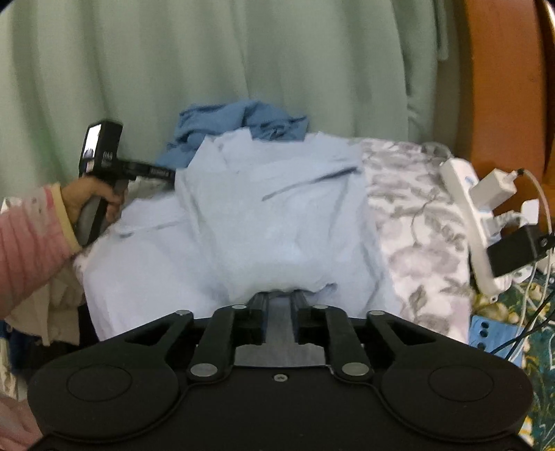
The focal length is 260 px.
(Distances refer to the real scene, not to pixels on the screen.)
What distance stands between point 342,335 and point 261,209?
0.757 feet

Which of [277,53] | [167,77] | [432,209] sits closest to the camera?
[432,209]

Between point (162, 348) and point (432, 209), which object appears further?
point (432, 209)

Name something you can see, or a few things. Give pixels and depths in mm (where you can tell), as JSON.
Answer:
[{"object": "white power strip", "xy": [468, 215], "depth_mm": 262}, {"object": "floral blanket", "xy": [419, 222], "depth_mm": 260}, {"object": "light blue T-shirt", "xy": [274, 222], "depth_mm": 270}, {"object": "pink sleeve", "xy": [31, 235]}]

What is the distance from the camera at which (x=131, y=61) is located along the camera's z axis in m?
0.504

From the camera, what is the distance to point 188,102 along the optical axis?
0.683m

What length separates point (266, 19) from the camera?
1.535 ft

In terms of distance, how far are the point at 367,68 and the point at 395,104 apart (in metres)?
0.095

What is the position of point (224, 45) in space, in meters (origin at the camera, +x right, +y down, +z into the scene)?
(-0.146, -0.488, 0.548)

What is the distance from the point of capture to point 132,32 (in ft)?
1.501

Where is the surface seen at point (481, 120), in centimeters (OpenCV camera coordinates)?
(29.3, -16.1, 26.9)

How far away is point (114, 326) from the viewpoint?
19.3cm

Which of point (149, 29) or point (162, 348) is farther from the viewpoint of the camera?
point (149, 29)

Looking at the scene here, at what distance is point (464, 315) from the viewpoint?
0.157m

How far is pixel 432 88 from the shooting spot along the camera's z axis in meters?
0.386

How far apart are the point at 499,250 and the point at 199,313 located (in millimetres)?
307

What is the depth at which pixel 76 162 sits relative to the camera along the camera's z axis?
459 millimetres

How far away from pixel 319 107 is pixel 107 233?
19.91 inches
